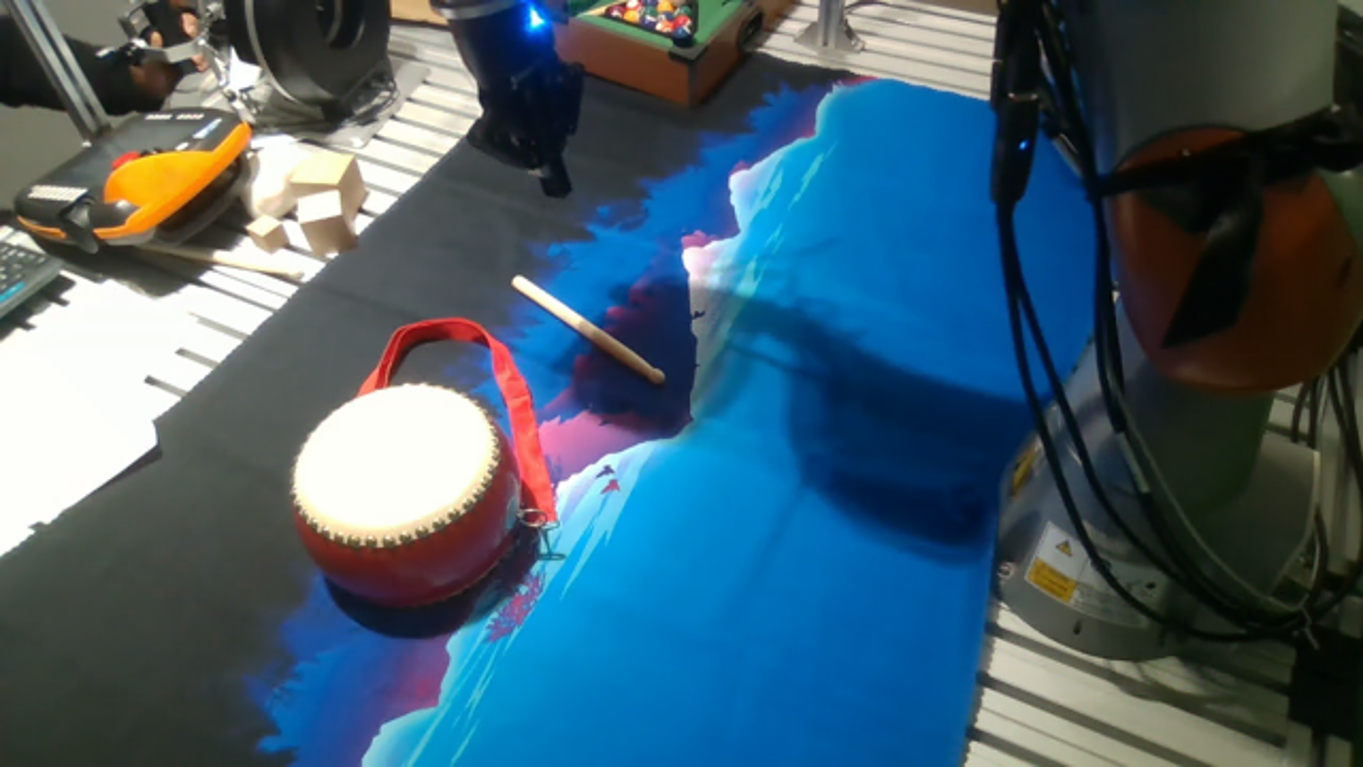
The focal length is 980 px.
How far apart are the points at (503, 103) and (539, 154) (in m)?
0.06
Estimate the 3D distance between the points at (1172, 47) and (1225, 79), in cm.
2.8
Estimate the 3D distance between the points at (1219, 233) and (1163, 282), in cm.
3.6
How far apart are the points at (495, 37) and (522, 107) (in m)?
0.07
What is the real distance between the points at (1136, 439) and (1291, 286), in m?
0.21
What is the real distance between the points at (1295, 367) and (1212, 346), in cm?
3.8
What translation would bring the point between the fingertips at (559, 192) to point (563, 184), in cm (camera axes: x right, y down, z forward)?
0.4, -0.6, -0.5
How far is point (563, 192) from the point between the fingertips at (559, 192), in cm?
1.3
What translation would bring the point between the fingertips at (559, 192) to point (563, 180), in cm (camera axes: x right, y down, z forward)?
0.5, -0.9, -0.9
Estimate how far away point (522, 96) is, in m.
0.75
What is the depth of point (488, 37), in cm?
70.5
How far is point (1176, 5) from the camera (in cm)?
44.7
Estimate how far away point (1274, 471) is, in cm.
64.4
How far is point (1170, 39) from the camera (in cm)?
45.6
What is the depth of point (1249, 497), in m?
0.64
